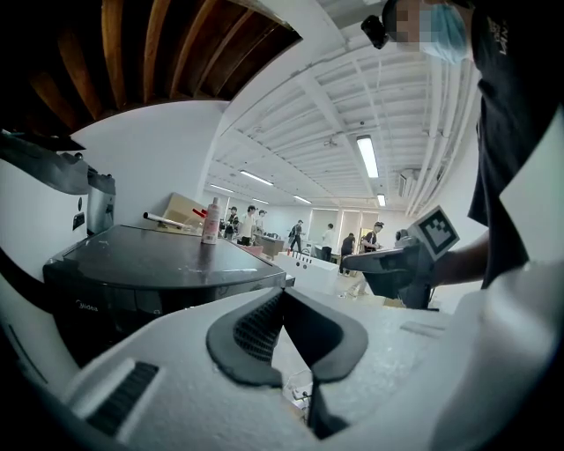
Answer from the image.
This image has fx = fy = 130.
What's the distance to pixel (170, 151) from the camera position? Maybe 109.7 cm.
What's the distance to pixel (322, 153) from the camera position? Maybe 254.3 cm.
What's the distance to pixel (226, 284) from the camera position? Maybe 25.4 cm.
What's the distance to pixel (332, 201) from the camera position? Maybe 460.0 cm.
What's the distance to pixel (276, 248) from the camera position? Maybe 458.0 cm.
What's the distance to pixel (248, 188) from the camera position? Maybe 522.9 cm.
